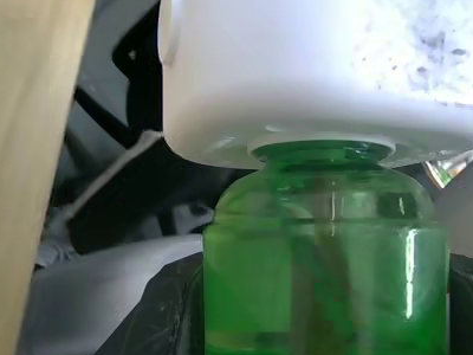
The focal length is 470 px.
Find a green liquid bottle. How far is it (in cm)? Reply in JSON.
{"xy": [326, 298], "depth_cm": 7.0}
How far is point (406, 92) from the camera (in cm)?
6.2
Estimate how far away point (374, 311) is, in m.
0.070
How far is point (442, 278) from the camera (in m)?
0.075
